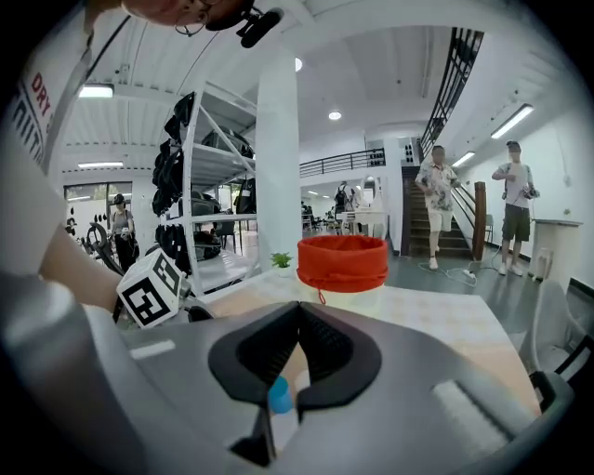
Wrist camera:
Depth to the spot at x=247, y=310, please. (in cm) Maybe 34.6 cm.
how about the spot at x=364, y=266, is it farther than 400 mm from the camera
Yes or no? no
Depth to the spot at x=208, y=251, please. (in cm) Looks like 123.9 cm.
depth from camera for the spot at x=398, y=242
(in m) It's roughly 2.105 m from the lens.
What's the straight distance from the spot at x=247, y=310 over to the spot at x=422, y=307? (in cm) ~47.1 cm
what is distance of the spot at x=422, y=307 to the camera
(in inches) It's roughly 10.9 in from the lens.
